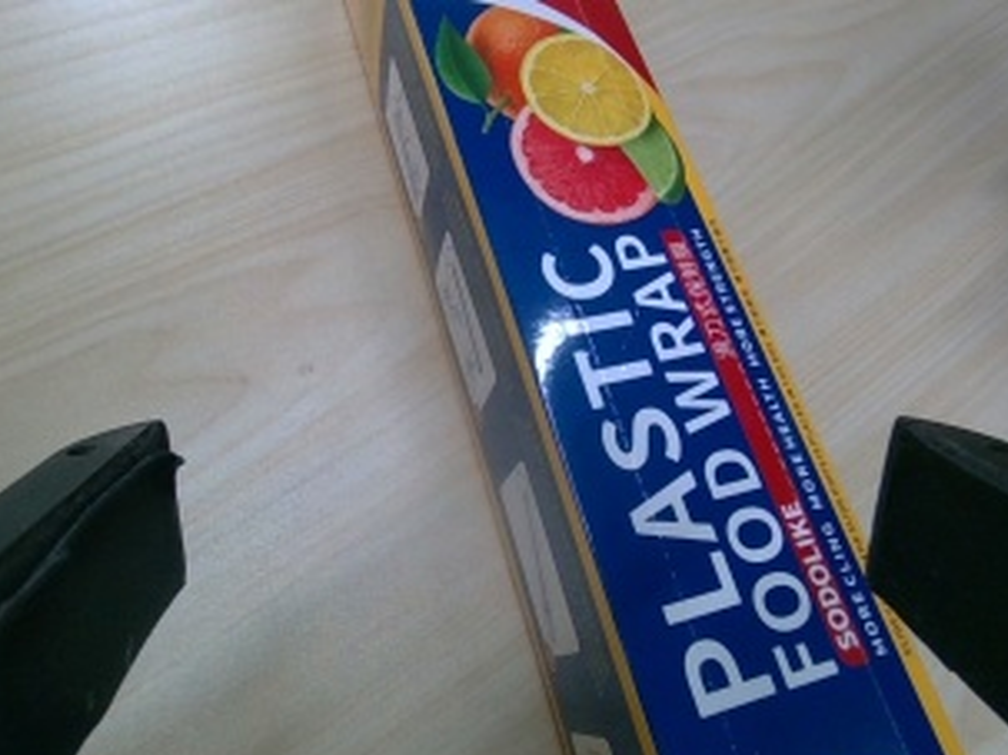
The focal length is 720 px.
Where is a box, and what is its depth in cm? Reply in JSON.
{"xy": [740, 686], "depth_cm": 11.3}
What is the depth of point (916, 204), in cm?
23.9
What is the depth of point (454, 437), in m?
0.176
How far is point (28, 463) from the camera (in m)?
0.155
